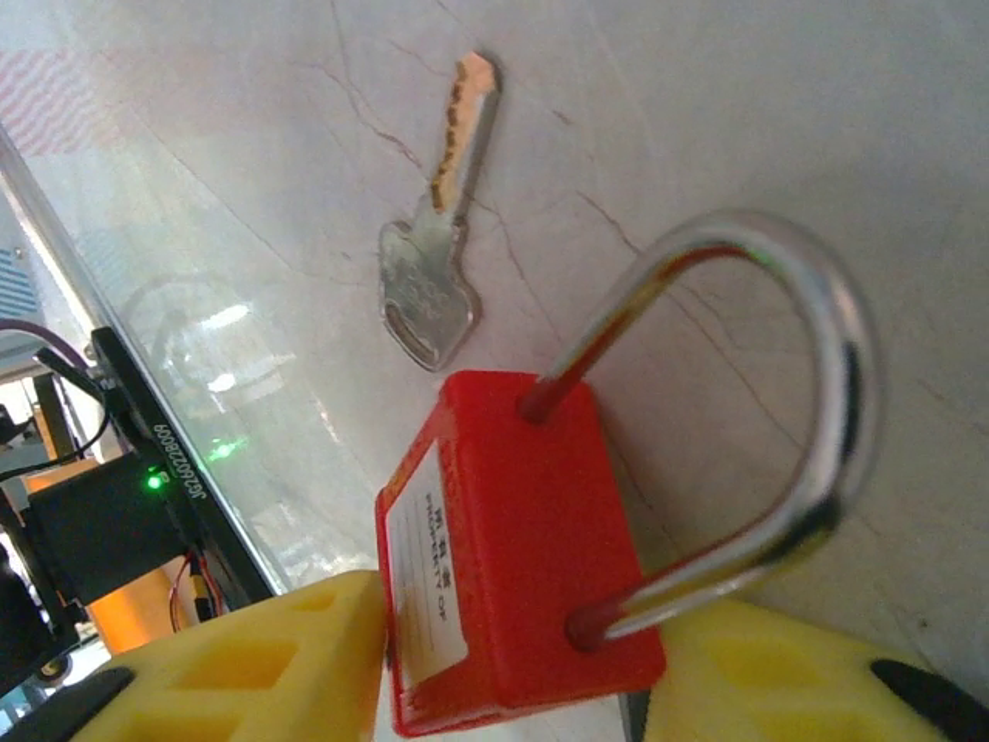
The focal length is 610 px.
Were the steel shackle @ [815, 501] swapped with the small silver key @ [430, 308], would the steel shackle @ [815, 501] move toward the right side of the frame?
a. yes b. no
b
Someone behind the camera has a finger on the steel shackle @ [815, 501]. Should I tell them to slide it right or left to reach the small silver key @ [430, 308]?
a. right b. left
b
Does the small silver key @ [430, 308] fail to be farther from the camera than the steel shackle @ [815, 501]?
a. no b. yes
a
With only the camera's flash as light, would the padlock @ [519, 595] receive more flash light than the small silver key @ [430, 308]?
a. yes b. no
a
